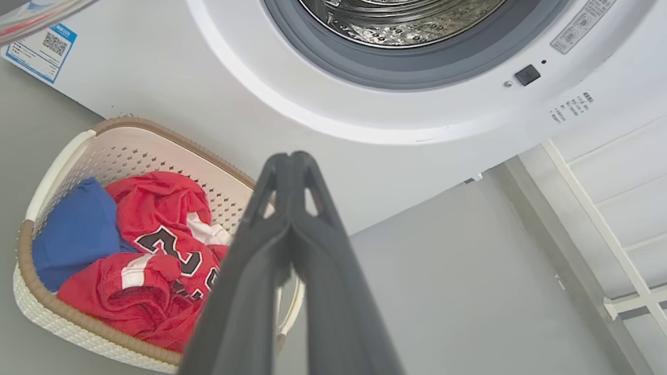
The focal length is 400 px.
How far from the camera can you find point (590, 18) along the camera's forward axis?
1.364 feet

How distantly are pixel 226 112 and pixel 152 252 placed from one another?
20.0 centimetres

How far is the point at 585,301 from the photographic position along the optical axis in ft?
5.961

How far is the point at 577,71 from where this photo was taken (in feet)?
1.503

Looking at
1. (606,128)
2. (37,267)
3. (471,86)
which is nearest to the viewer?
(37,267)

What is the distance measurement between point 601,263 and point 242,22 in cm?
208.2

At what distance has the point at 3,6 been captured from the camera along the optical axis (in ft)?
0.761

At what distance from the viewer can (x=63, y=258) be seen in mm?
418

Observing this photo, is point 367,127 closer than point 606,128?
Yes

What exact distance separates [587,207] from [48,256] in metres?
2.099

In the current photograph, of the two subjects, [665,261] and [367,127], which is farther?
[665,261]

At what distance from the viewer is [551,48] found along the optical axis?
0.447 meters

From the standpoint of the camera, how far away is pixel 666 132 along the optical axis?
167.2 centimetres

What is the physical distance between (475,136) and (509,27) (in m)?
0.146

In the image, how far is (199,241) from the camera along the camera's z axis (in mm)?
525

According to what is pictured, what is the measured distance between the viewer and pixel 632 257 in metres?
1.871

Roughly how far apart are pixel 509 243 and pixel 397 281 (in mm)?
772

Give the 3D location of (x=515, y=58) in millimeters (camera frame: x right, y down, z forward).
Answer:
(212, -150, 461)

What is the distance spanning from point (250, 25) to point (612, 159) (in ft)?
6.271

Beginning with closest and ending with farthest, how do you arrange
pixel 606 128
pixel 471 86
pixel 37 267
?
pixel 37 267, pixel 471 86, pixel 606 128

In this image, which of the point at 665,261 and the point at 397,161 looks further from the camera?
the point at 665,261

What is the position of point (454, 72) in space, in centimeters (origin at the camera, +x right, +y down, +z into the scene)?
(14.7, -14.1, 48.2)

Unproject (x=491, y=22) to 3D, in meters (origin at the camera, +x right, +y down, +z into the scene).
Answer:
(0.184, -0.193, 0.455)
